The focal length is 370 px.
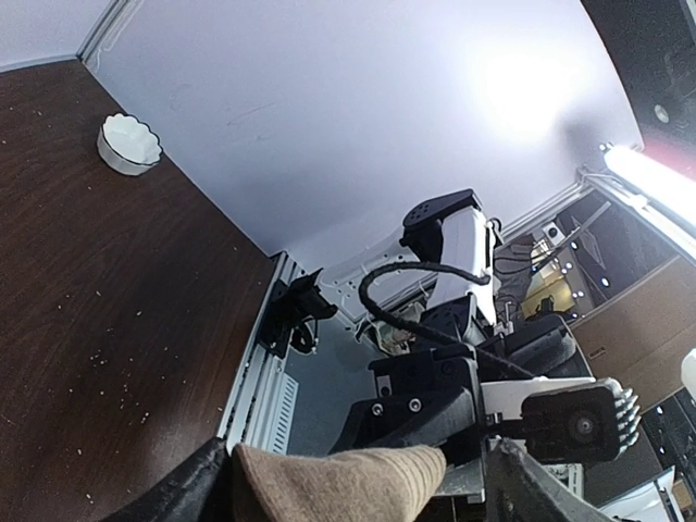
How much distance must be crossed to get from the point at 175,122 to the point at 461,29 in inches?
26.22

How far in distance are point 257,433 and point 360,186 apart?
56.1 centimetres

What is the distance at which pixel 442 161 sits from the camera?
30.74 inches

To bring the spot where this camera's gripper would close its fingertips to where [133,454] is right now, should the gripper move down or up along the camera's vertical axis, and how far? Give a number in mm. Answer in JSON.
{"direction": "down", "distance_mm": 164}

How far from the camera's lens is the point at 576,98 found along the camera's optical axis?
2.219ft

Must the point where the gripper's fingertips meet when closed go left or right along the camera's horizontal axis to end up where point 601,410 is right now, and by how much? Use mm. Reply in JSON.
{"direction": "right", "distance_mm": 101}

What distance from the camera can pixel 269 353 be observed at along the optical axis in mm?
659

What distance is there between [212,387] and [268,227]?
0.464m

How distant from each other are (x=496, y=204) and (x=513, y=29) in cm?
41.3

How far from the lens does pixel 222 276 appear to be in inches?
26.37

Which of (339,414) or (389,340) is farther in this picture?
(389,340)

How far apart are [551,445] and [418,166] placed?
72.6cm

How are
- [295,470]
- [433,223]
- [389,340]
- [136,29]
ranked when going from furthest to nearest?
1. [389,340]
2. [136,29]
3. [433,223]
4. [295,470]

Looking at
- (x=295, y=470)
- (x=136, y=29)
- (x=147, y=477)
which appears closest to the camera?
(x=295, y=470)

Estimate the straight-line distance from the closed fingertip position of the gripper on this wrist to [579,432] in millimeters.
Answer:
103

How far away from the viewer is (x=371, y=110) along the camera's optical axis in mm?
727

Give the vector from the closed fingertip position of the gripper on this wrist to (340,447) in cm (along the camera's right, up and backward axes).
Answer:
(-0.8, -2.5, -5.7)

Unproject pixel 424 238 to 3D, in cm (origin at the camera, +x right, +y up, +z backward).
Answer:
(9.6, 4.8, -51.8)

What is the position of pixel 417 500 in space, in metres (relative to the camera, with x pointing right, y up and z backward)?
(0.018, -0.069, -0.095)

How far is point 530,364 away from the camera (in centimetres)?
22.4

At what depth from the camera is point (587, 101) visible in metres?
0.677

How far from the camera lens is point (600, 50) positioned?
607mm

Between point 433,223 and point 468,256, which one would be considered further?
point 433,223

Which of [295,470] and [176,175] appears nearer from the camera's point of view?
[295,470]

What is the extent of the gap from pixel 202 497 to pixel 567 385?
161mm

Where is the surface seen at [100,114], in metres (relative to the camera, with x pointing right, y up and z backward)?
(-0.525, 0.321, -0.576)

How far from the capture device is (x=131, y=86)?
0.684m
